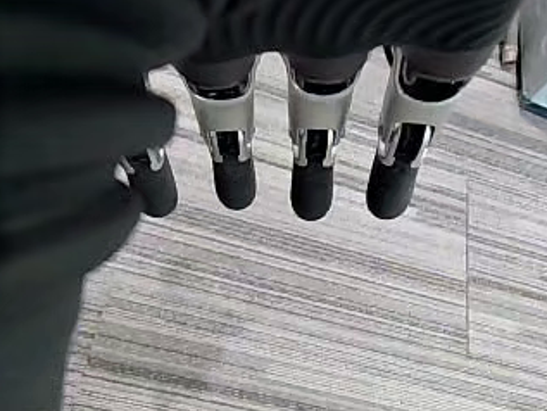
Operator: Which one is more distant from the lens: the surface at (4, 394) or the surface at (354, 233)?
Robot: surface at (354, 233)
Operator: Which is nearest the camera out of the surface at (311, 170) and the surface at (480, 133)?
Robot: surface at (311, 170)
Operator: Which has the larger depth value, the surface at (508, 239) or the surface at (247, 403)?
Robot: surface at (508, 239)
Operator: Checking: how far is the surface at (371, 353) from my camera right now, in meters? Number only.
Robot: 0.635
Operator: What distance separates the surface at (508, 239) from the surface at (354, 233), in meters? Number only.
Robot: 0.243
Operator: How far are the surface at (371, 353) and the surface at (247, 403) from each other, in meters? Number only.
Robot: 0.168
